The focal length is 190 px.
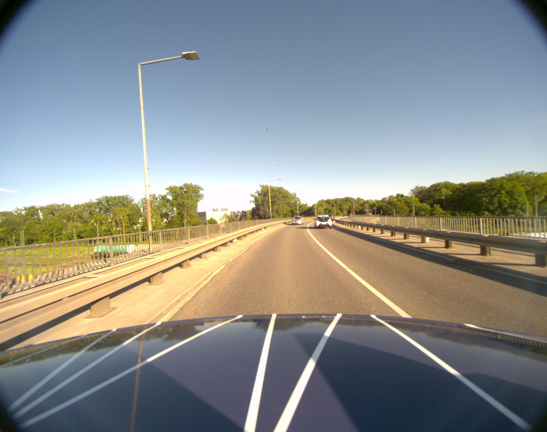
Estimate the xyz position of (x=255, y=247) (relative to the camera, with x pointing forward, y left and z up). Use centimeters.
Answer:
(1027, 103, -155)

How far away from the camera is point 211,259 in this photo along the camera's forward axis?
23.7 ft

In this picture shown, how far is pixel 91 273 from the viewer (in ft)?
18.2

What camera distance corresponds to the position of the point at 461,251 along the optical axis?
690 cm

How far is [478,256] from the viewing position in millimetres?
6251

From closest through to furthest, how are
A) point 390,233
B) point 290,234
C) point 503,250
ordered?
point 503,250 → point 390,233 → point 290,234

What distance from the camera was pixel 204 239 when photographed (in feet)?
42.8

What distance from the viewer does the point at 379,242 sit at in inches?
413

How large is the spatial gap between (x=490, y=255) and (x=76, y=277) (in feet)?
40.6

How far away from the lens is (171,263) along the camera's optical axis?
4.48 m

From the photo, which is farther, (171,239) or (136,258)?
(171,239)

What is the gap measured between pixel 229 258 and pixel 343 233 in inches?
419

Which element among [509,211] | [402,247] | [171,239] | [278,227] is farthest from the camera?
[509,211]

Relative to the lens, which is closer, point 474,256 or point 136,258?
point 474,256

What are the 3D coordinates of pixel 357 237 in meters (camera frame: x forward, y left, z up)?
(12.71, -5.47, -1.28)

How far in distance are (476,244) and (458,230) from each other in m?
5.30

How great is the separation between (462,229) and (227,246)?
12.0 meters

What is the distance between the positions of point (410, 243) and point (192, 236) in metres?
11.7

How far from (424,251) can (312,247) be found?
14.8ft

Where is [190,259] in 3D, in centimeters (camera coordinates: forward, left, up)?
(535, 234, -115)

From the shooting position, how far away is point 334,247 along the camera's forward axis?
30.4 ft

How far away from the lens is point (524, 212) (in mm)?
78619

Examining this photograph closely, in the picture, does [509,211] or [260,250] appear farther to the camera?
[509,211]
